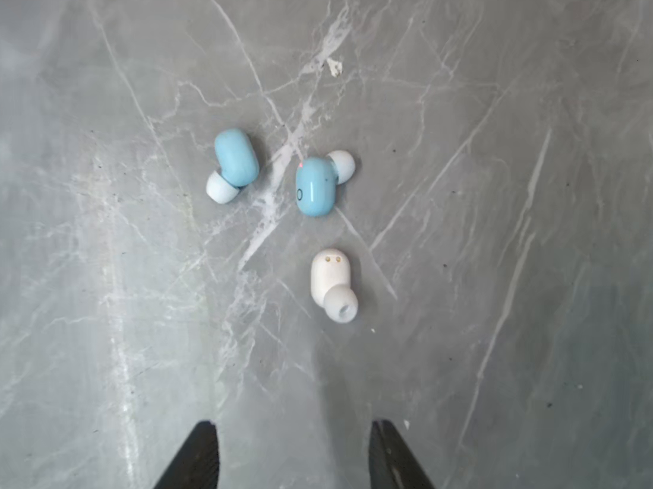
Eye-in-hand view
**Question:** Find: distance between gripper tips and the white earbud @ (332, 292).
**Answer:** It measures 5.6 centimeters.

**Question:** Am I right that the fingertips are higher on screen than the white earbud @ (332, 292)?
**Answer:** No.

